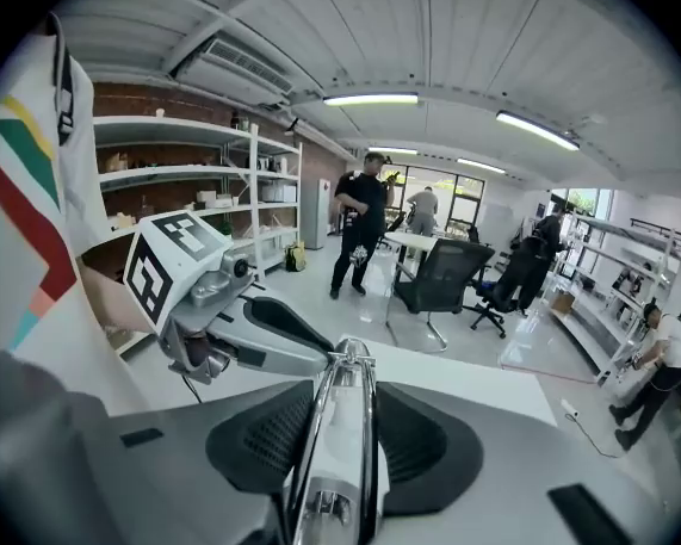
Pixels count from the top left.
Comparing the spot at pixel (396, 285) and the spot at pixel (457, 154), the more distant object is the spot at pixel (457, 154).
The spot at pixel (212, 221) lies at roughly 2.05 m from the camera.
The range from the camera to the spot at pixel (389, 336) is 1.64 m.
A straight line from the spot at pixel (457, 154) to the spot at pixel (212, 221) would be 5.18 m long.
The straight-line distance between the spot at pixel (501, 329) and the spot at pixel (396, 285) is 1.45 m.
